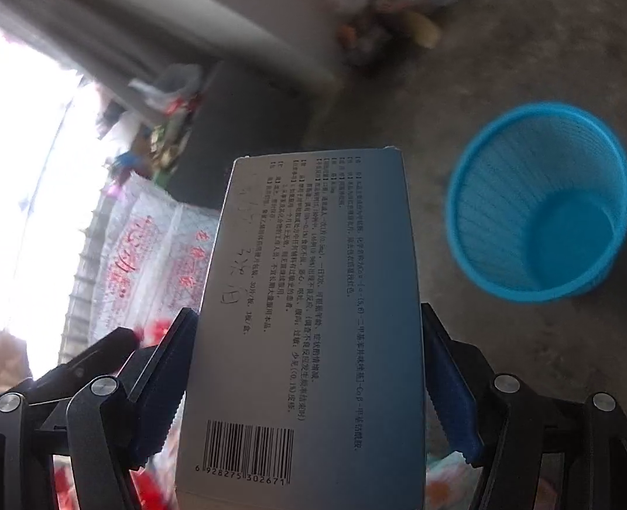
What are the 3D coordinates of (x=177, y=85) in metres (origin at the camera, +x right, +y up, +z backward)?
(-0.500, 0.612, -1.146)

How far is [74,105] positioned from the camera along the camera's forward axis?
1800 mm

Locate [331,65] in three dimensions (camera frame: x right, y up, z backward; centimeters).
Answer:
(6.3, 66.1, -113.9)

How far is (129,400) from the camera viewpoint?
74mm

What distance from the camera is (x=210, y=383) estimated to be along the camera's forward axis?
0.099 meters

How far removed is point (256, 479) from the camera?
0.265ft

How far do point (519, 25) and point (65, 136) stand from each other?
95.84 inches

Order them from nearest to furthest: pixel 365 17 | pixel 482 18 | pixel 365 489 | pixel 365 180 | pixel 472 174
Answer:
pixel 365 489
pixel 365 180
pixel 472 174
pixel 482 18
pixel 365 17

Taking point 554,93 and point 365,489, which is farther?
point 554,93

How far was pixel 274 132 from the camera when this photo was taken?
120.2 centimetres

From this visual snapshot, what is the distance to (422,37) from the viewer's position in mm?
860

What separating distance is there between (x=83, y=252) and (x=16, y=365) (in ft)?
3.003

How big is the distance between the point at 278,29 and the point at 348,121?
0.395m

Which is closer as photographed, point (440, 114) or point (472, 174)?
point (472, 174)

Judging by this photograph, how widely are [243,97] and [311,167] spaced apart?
44.59 inches

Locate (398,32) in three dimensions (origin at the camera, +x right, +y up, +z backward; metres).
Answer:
(0.260, 0.658, -0.908)

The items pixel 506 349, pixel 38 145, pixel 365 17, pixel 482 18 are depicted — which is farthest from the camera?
pixel 38 145

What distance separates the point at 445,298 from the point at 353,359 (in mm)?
610

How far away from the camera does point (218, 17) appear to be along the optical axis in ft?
3.202

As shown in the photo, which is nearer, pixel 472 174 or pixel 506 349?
pixel 472 174

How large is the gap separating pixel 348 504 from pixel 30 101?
275.2cm

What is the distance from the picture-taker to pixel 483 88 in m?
0.683

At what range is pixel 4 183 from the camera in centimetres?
174.1
